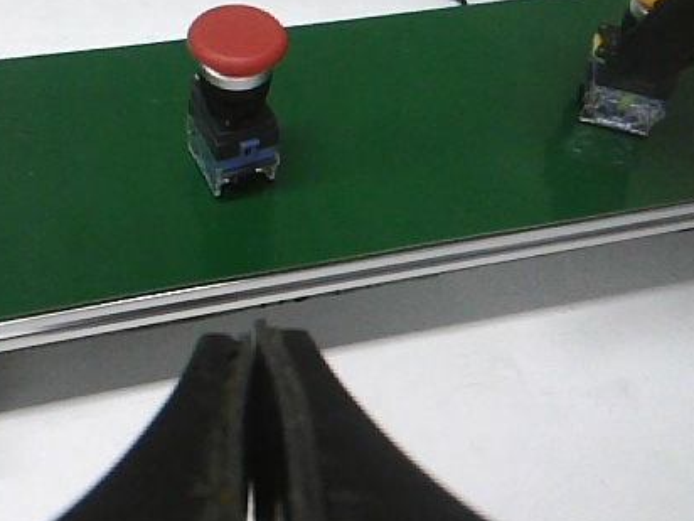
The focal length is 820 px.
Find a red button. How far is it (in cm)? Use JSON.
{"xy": [234, 39], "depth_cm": 29.4}
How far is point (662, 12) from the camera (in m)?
0.336
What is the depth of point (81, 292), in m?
0.323
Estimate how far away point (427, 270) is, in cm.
35.7
